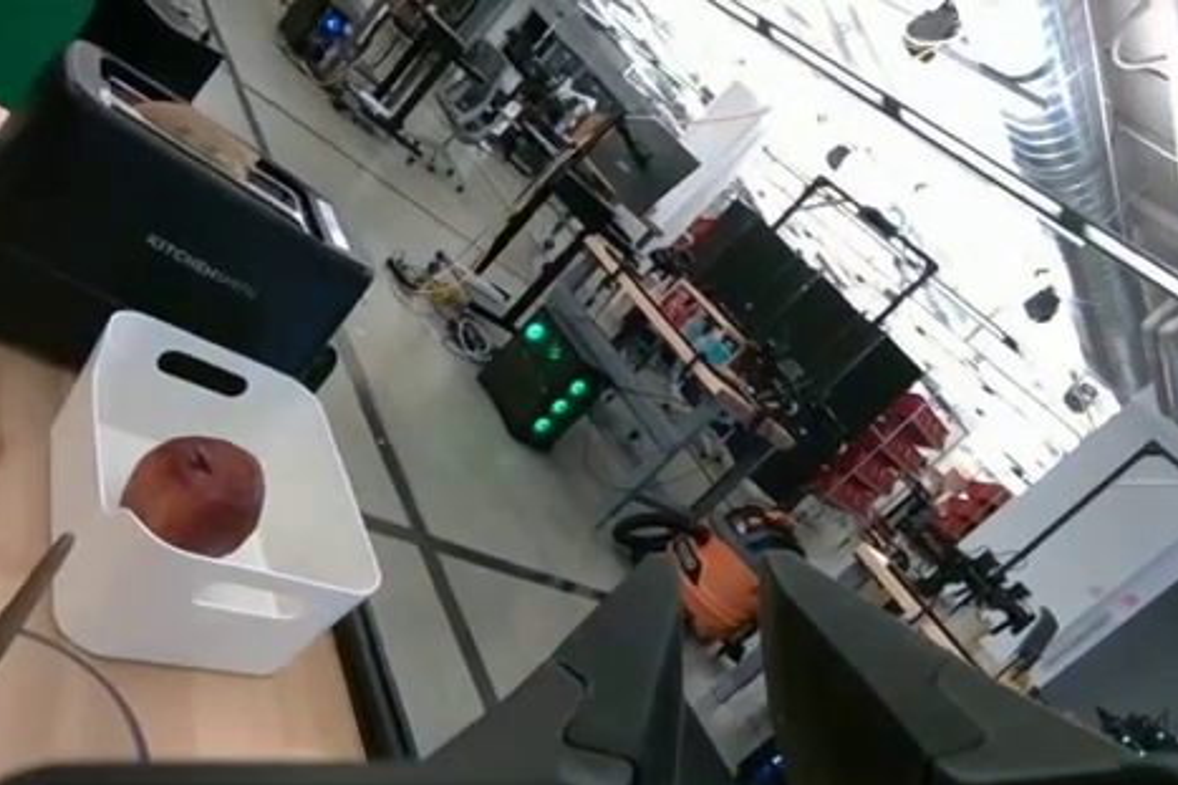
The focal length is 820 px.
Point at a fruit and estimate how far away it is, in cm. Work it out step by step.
Pixel: (195, 488)
Edge pixels: (140, 463), (257, 521)
Span in the image = √((257 − 140)² + (521 − 463)²) = 131 px
Physical span ≈ 6.6 cm
Distance = focal length × physical span ÷ span in the image = 820 × 6.6 ÷ 131 = 41.3 cm
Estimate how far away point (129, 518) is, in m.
0.373
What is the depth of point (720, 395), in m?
3.076
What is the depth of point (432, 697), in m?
1.876
